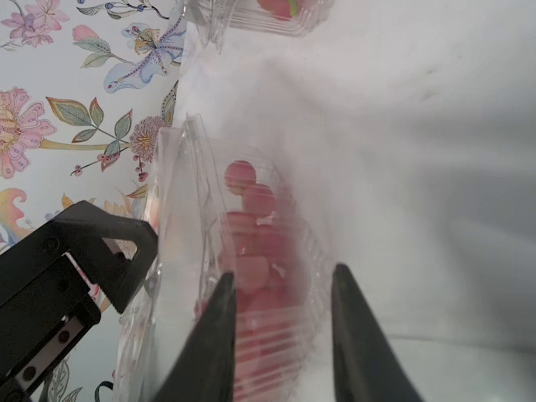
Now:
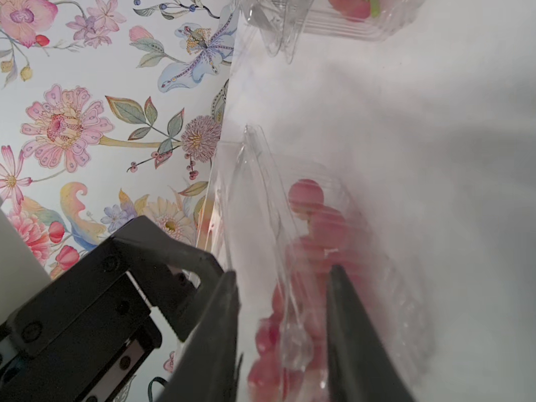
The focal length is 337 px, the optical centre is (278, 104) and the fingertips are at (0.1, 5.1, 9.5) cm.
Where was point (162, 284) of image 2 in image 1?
[101, 261]
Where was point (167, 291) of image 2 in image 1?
[107, 267]
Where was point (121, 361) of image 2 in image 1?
[60, 335]
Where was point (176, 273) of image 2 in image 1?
[116, 252]
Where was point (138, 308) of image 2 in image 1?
[77, 286]
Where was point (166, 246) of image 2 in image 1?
[104, 221]
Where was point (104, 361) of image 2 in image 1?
[42, 334]
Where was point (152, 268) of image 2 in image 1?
[91, 246]
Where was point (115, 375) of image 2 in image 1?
[54, 347]
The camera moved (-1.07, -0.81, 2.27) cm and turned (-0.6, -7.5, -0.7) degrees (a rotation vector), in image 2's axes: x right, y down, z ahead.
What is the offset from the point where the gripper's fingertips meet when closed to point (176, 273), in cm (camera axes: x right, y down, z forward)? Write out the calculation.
In image 1: (116, 252)
Lens distortion: small
Corrected for the turn = (116, 252) rotated by (0.6, 7.5, 0.7) degrees = (166, 239)
Parallax in y = 239 - 273 = -34 px
Pixels from centre = 239 - 104 = 135 px
Depth = (focal length × move down - pixels from centre × move ahead) / parallax = (337 × (-0.81) - 135 × 2.27) / (-34) = (-272.97 - 306.45) / (-34) = -579.42 / (-34) = 17.0 cm
Right of the camera ≈ -5.1 cm
Down from the camera ≈ 8.0 cm
Offset = (right, down, depth) - fingertips = (-5.1, 8.0, 17.0) - (0.1, 5.1, 9.5) = (-5.2, 2.9, 7.5) cm
Between the fingers? no
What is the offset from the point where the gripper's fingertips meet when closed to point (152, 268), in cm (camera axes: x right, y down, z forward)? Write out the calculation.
In image 1: (91, 246)
Lens distortion: small
Corrected for the turn = (91, 246) rotated by (0.6, 7.5, 0.7) degrees = (144, 232)
Parallax in y = 232 - 268 = -36 px
Pixels from centre = 232 - 104 = 128 px
Depth = (focal length × move down - pixels from centre × move ahead) / parallax = (337 × (-0.81) - 128 × 2.27) / (-36) = (-272.97 - 290.56) / (-36) = -563.53 / (-36) = 15.7 cm
Right of the camera ≈ -5.9 cm
Down from the camera ≈ 7.1 cm
Offset = (right, down, depth) - fingertips = (-5.9, 7.1, 15.7) - (0.1, 5.1, 9.5) = (-6.0, 2.0, 6.2) cm
Between the fingers? no
